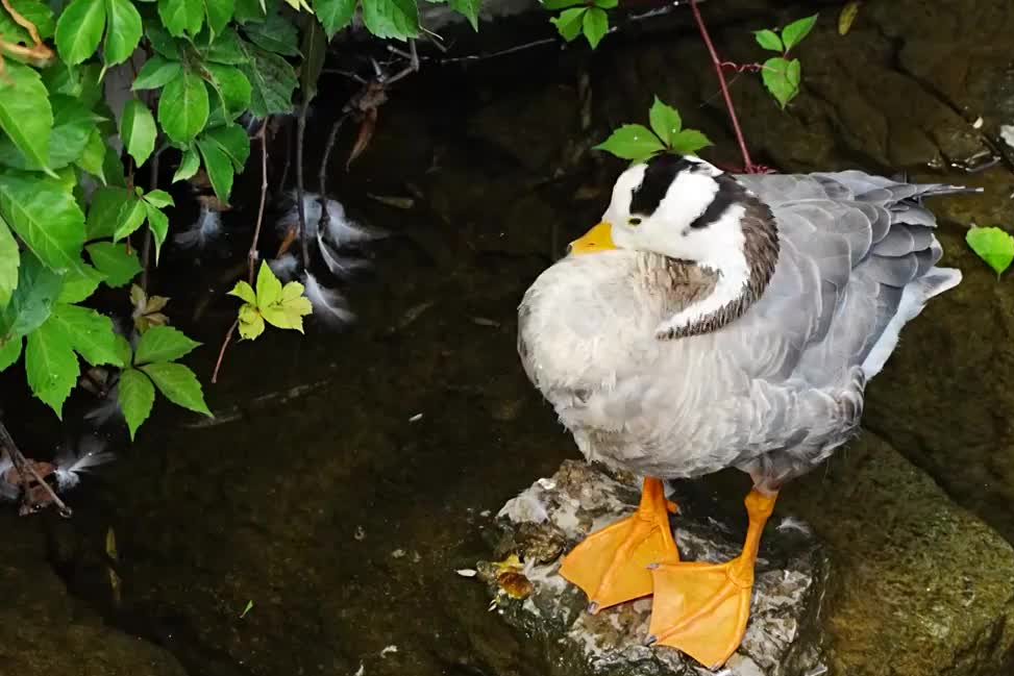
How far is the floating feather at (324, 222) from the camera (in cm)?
435.5
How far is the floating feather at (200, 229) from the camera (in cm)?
429.3
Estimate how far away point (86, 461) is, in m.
3.764
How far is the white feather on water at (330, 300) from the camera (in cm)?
414.8
